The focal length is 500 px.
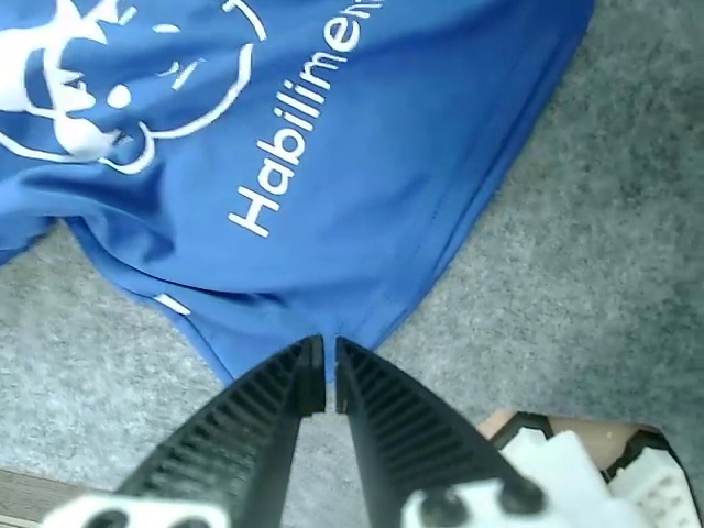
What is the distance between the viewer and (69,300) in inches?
9.77

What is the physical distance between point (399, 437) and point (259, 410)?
2.9 centimetres

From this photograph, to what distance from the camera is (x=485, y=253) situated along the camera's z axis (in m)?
0.216

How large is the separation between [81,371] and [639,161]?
0.277 meters

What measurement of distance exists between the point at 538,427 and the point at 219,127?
0.649ft

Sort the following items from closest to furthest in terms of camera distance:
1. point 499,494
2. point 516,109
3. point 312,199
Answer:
point 499,494 → point 516,109 → point 312,199

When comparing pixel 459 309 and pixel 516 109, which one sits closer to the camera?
pixel 516 109

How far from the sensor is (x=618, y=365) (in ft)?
0.720

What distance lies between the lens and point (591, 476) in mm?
210

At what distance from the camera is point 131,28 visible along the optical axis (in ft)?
0.670

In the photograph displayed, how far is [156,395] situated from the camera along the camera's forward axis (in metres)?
0.255

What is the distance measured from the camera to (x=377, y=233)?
0.216 m

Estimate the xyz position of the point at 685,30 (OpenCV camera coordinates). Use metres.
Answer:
(0.126, -0.089, 0.186)

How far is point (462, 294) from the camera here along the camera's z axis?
221 millimetres

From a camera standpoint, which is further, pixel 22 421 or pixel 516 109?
pixel 22 421

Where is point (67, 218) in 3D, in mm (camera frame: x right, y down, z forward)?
(-131, -22, 231)

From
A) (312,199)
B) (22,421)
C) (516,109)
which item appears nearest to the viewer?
(516,109)

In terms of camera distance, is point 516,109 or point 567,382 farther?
point 567,382

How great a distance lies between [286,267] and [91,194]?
0.286ft

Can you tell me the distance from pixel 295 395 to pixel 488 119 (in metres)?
0.140

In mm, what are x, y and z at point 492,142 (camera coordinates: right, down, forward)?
(57, -50, 201)

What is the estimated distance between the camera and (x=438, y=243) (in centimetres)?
21.3

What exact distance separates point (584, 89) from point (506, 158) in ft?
0.128
